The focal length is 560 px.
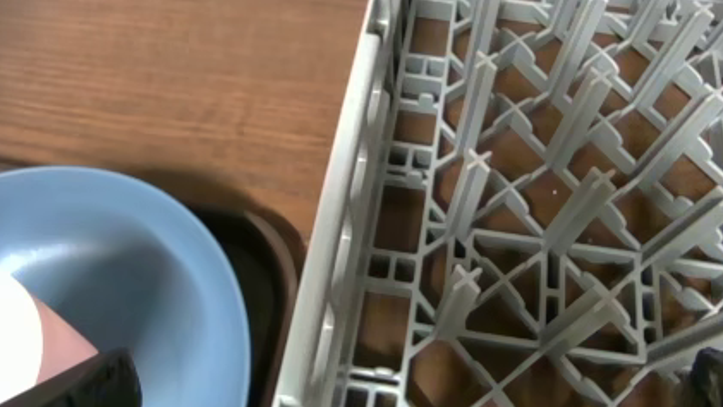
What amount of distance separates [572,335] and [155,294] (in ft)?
0.685

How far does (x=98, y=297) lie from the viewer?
0.299 m

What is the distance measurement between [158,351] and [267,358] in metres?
0.054

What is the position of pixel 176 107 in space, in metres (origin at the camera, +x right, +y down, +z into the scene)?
(-0.115, -0.060, 0.357)

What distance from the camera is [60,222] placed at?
29.6cm

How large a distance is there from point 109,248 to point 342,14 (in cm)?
21.3

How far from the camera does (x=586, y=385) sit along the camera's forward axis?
10.19 inches

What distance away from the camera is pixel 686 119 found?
0.259 m

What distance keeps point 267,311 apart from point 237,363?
52 millimetres

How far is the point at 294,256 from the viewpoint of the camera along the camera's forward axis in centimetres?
31.1

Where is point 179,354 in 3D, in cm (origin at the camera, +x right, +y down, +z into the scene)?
(-8.9, 7.5, 28.4)

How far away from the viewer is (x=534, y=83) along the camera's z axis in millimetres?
347

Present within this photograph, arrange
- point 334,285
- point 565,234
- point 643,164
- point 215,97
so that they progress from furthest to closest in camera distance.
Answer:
1. point 215,97
2. point 643,164
3. point 565,234
4. point 334,285

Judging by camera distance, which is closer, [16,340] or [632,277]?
[16,340]

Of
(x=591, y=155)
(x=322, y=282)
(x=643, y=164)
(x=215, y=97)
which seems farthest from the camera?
(x=215, y=97)

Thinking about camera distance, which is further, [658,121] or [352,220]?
[658,121]

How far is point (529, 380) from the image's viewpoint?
271 millimetres

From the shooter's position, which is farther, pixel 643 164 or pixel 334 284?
pixel 643 164

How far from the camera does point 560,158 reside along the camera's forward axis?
0.303 metres

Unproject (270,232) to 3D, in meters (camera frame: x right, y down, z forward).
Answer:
(-0.048, 0.015, 0.301)

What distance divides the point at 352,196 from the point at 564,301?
124mm

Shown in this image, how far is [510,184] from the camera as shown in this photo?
298mm
